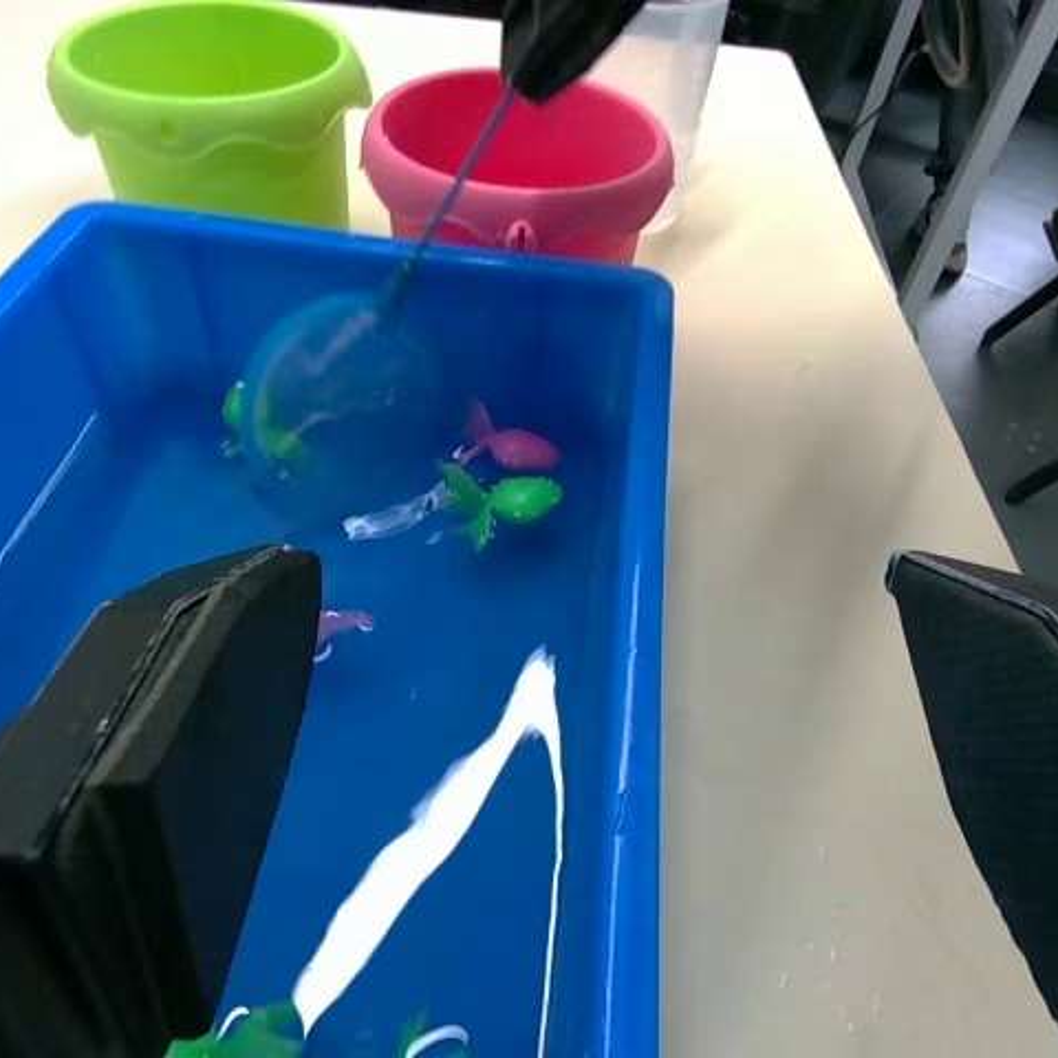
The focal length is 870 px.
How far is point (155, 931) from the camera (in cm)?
6.3
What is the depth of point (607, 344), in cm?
26.3
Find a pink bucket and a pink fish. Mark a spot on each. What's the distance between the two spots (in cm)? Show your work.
Pink bucket: pixel (571, 192), depth ≈ 26.3 cm
Pink fish: pixel (519, 450), depth ≈ 27.4 cm
Difference across the image ≈ 8.0 cm
Depth difference = 27.4 − 26.3 = 1.1 cm
Total distance = √(difference across the image² + depth difference²) = √(8.0² + 1.1²) = 8.1 cm
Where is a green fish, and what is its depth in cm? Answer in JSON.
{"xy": [523, 501], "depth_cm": 25.9}
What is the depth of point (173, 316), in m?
0.271
